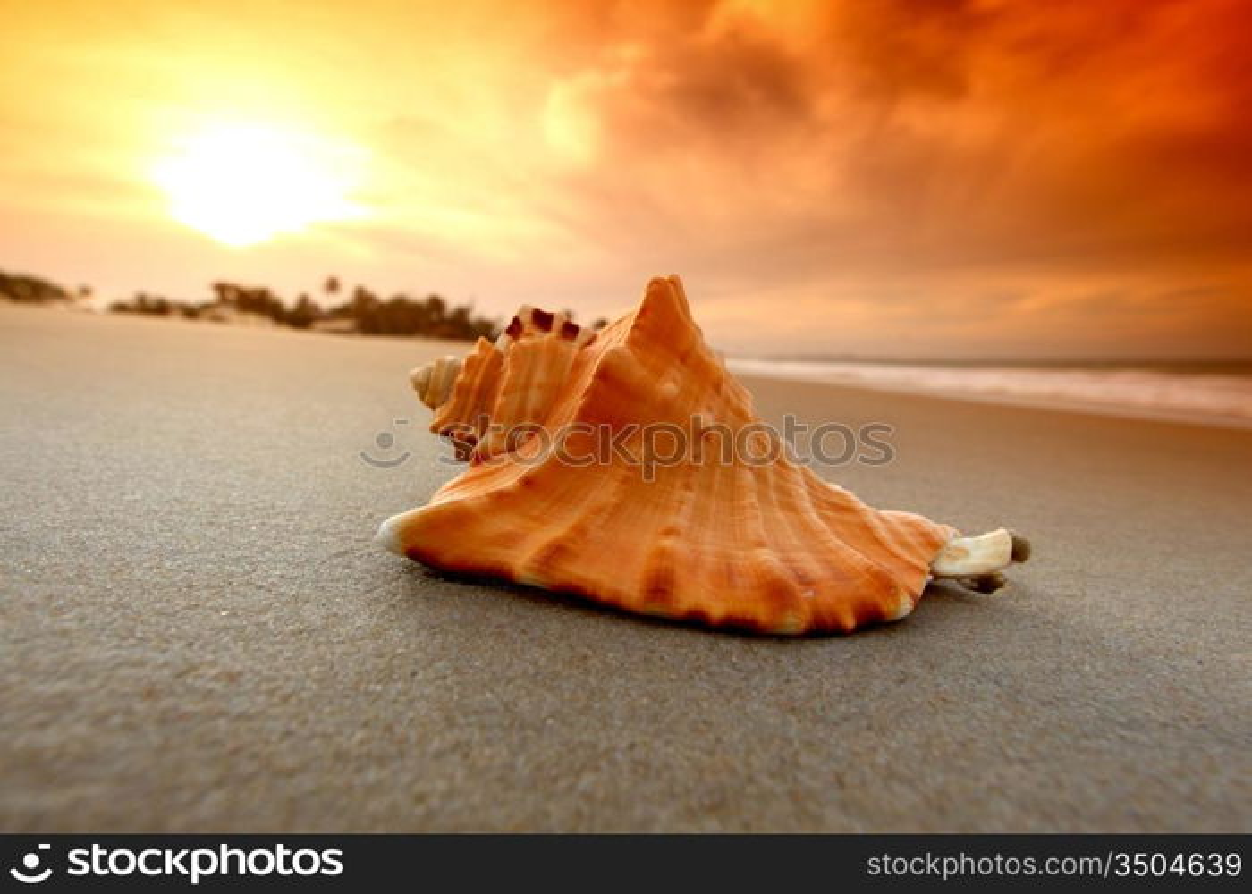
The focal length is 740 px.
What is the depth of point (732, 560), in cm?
17.6
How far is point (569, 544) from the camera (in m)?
0.179
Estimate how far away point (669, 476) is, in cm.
19.5
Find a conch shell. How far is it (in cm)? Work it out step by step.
Position in the image: (659, 508)
Endpoints: (422, 401), (991, 589)
Size in pixels = √((991 - 422)² + (589 - 401)²) = 599 px
Actual size ≈ 15.5 cm
Depth = focal length · actual size / size in pixels = 740 · 15.5 / 599 = 19.1 cm
